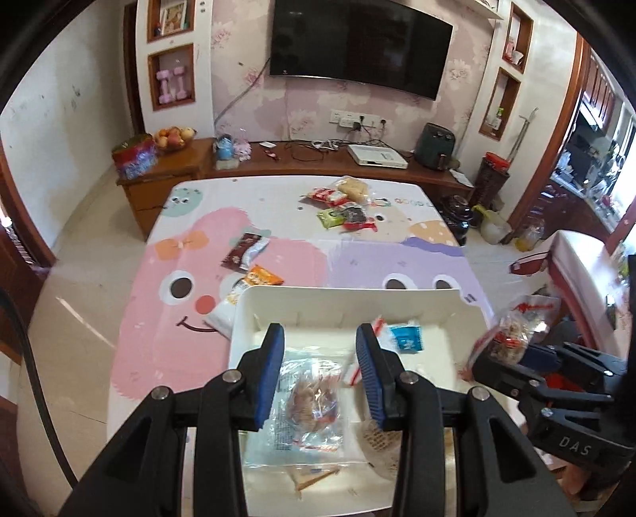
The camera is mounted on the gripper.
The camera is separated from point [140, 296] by 33.6 centimeters.
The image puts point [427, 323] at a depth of 34.0 centimeters.
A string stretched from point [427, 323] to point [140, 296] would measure 47.0 centimeters.
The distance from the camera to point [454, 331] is 32.5 centimeters.
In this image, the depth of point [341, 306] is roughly 29.5 centimeters.
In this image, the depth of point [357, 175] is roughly 128.3 centimeters.
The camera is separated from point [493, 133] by 136.6 centimeters.
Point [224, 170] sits 116.9 centimeters from the camera.
